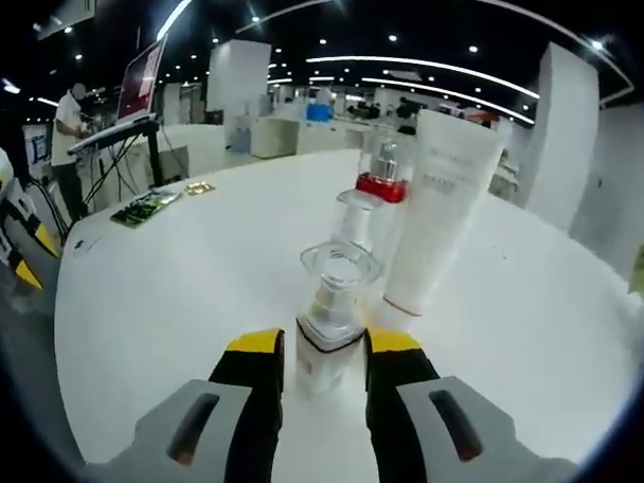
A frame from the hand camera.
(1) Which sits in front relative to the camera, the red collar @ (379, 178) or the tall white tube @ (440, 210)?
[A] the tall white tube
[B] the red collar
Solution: A
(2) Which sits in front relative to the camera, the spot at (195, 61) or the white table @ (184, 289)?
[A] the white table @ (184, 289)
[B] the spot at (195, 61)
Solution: A
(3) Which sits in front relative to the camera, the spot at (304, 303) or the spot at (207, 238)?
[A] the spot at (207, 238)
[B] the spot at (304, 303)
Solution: B
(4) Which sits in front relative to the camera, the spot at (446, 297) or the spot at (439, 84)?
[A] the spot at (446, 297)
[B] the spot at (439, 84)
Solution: A
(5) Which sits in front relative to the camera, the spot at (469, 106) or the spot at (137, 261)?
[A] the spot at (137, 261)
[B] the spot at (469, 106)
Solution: A
